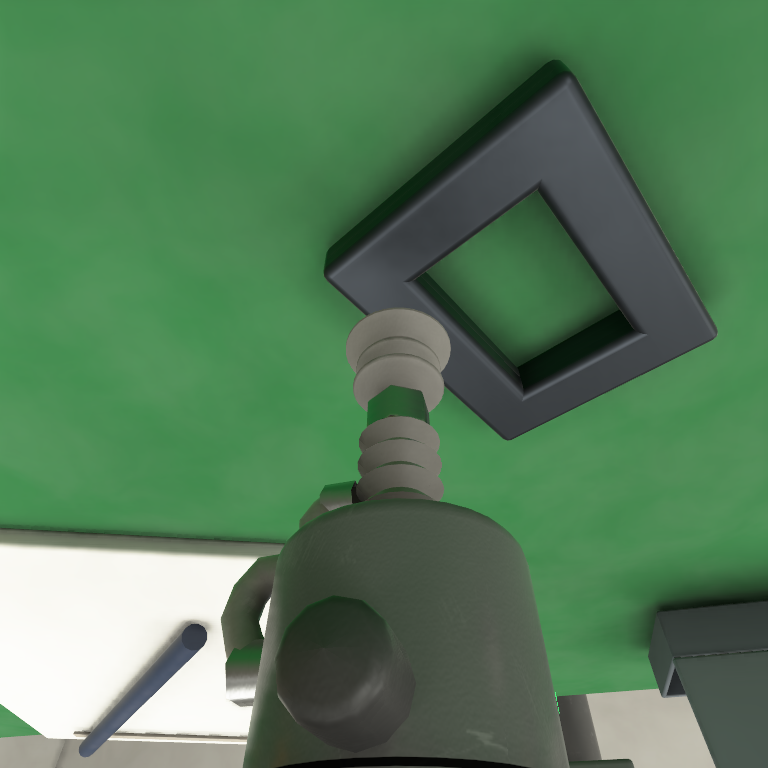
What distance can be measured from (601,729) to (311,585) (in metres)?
3.071

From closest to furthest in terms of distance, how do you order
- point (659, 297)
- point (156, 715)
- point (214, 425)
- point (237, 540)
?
point (659, 297) < point (214, 425) < point (237, 540) < point (156, 715)

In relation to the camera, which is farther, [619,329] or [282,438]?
[282,438]

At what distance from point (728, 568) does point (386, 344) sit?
296 mm

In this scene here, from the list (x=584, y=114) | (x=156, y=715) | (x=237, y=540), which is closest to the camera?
(x=584, y=114)

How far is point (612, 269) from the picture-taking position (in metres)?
0.148

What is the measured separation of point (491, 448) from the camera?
0.228m

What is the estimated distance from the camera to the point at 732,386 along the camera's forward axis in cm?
20.1

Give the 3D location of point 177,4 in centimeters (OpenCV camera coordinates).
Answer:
(-4.7, -8.7, 11.9)

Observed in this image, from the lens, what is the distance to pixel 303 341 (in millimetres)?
187

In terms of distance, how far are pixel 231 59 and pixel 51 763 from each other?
162.13 inches

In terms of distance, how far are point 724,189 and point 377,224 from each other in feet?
0.325

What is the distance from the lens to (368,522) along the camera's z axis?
69 mm

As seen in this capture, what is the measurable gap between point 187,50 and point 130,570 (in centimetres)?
25.6

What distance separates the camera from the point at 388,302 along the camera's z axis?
156 mm

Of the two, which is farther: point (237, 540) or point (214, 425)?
point (237, 540)

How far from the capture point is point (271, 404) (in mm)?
210

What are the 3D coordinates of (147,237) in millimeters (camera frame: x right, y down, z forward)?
(-72, -45, 159)

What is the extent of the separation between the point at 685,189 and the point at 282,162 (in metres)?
0.113

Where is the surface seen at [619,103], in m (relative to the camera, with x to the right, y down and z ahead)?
(0.060, -0.071, 0.133)

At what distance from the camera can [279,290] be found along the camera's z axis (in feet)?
0.565

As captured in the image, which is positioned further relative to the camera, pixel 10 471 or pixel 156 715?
pixel 156 715

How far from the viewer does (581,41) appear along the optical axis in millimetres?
124
